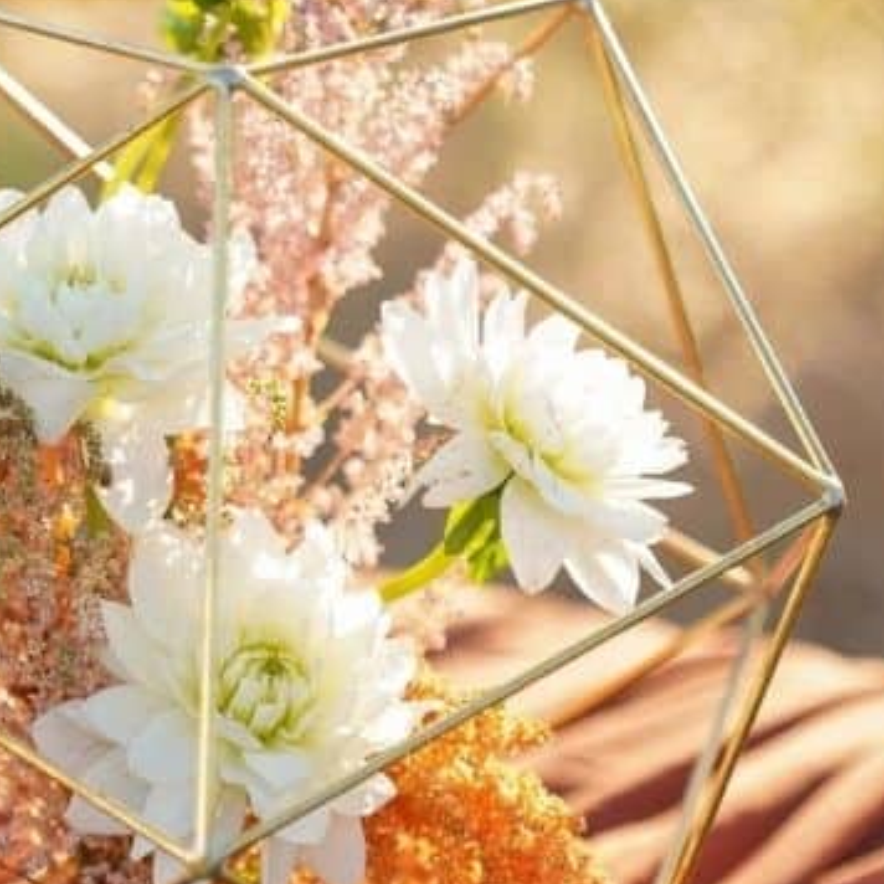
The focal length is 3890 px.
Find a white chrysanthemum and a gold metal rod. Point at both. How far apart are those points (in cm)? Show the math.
White chrysanthemum: at (85, 333), depth ≈ 79.4 cm
Gold metal rod: at (217, 468), depth ≈ 75.5 cm
Gap in the image plane ≈ 3.8 cm
Depth gap = 79.4 − 75.5 = 3.9 cm
Total distance = √(gap in the image plane² + depth gap²) = √(3.8² + 3.9²) = 5.4 cm
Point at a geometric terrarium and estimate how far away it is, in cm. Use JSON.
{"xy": [229, 475], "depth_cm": 83.8}
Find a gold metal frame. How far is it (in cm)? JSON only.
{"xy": [257, 85], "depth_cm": 79.1}
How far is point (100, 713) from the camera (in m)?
0.79
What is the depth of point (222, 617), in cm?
79.2
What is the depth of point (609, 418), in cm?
81.0
